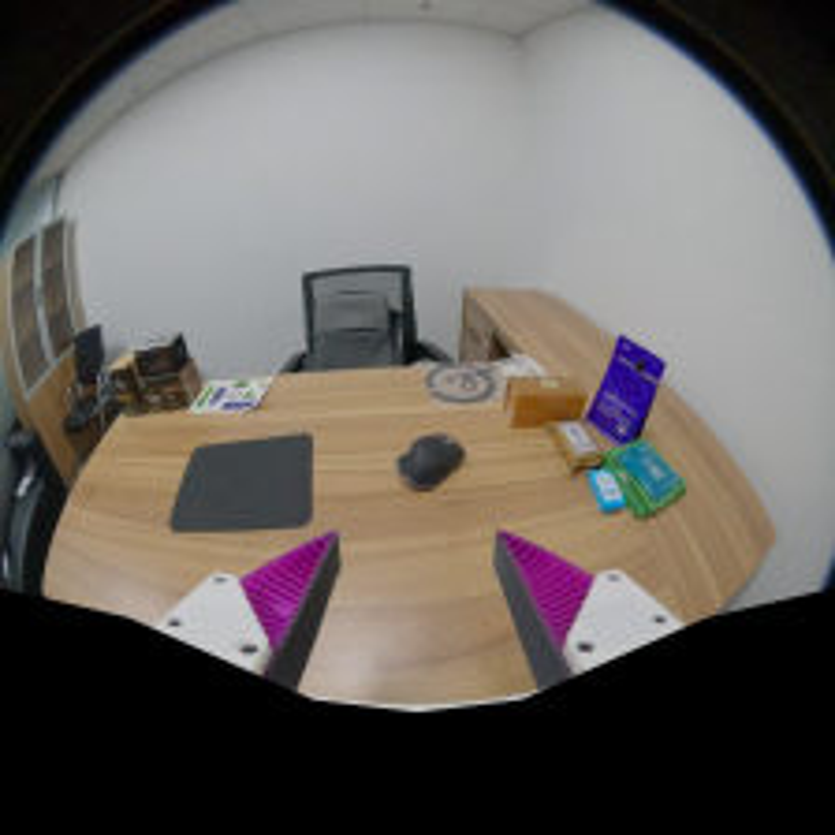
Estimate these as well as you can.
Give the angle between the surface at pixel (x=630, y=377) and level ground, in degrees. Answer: approx. 80 degrees
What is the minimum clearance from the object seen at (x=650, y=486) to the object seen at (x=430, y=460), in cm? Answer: approx. 23 centimeters
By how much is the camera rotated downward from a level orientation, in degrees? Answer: approx. 37 degrees
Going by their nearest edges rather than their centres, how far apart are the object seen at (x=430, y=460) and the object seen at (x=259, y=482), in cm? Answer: approx. 14 centimeters
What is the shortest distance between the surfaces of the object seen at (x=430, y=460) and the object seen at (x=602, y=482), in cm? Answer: approx. 22 centimeters
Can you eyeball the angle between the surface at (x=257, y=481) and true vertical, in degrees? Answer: approx. 89 degrees
